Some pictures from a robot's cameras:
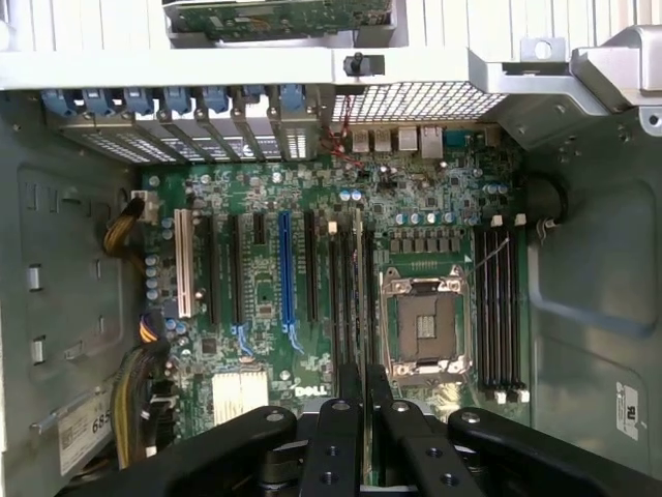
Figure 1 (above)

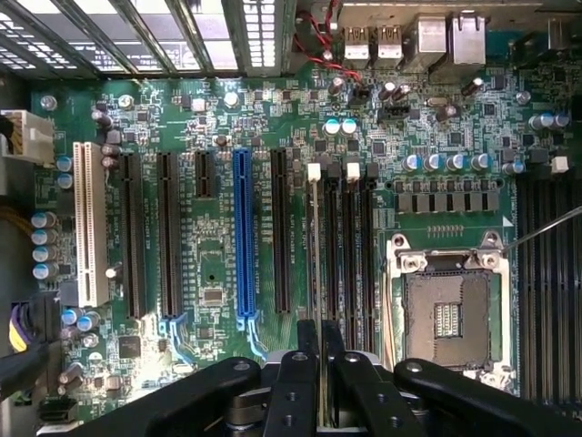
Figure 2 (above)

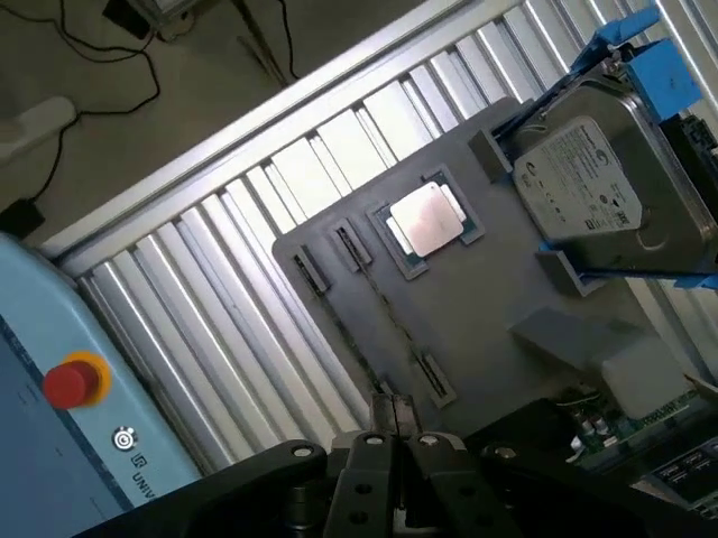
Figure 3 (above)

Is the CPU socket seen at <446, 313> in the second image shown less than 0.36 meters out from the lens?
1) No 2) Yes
2
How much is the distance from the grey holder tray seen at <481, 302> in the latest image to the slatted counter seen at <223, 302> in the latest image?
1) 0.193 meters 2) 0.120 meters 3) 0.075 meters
1
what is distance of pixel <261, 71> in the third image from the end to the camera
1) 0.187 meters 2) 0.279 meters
1
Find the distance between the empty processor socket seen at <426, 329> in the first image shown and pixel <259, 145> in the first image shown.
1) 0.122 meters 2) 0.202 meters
2
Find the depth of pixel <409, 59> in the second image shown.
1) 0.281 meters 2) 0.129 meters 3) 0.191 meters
3
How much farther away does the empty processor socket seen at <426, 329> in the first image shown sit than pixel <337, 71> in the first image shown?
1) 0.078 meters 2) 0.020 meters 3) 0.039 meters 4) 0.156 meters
4
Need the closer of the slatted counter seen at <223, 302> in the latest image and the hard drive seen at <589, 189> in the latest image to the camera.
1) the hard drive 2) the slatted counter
1
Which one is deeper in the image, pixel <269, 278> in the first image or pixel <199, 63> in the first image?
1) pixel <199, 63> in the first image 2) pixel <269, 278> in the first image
2
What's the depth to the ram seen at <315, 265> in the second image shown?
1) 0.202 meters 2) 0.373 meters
1
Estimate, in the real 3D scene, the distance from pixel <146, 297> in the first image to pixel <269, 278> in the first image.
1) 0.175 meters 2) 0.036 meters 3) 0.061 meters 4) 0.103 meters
4
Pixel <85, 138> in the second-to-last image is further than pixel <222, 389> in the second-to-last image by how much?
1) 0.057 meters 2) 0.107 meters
2
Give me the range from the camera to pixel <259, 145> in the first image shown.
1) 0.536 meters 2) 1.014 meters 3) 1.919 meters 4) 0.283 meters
4
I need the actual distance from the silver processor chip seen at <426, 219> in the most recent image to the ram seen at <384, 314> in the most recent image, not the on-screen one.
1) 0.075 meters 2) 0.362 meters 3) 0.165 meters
1
